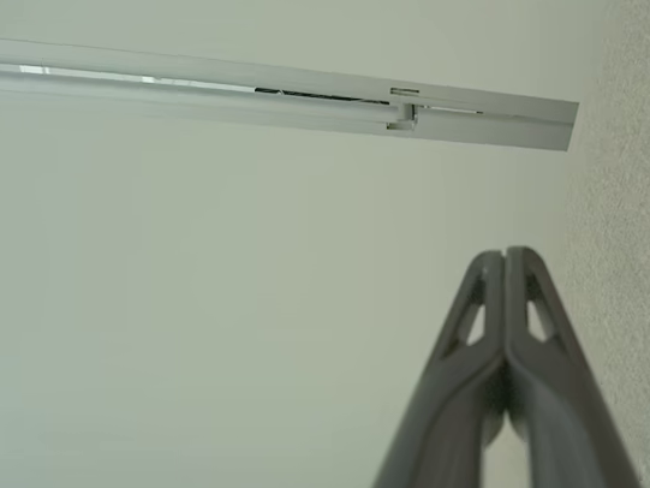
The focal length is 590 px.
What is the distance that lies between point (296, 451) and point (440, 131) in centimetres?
69.0

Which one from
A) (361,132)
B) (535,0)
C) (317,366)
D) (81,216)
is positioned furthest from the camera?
(317,366)

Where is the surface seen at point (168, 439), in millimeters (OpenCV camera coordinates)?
(-259, 336, 1140)

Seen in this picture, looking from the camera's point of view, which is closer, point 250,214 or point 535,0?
point 535,0

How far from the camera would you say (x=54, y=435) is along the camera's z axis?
1142 millimetres

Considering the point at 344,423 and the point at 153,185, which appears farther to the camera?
the point at 344,423

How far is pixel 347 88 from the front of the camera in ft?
2.420

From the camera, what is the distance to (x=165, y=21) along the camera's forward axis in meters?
0.723

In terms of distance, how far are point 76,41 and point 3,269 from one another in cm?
34.7

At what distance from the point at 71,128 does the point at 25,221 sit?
16.1 centimetres

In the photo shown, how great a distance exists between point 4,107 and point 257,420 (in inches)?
24.29

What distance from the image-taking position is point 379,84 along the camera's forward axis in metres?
0.730

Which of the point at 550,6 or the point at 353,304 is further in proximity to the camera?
the point at 353,304

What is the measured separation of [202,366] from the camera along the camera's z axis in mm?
1028

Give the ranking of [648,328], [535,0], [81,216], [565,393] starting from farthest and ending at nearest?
[81,216], [535,0], [648,328], [565,393]

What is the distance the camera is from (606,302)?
0.985 ft

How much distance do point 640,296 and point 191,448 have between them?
1.031 metres

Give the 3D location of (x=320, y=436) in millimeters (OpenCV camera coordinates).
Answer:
(-5, 349, 1130)

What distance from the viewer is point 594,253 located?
1.055 feet

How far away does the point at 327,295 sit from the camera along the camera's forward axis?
0.922m

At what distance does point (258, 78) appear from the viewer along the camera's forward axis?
2.431 feet

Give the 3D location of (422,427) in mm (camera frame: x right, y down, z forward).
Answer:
(11, 21, 70)

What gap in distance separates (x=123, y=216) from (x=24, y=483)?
65.4cm
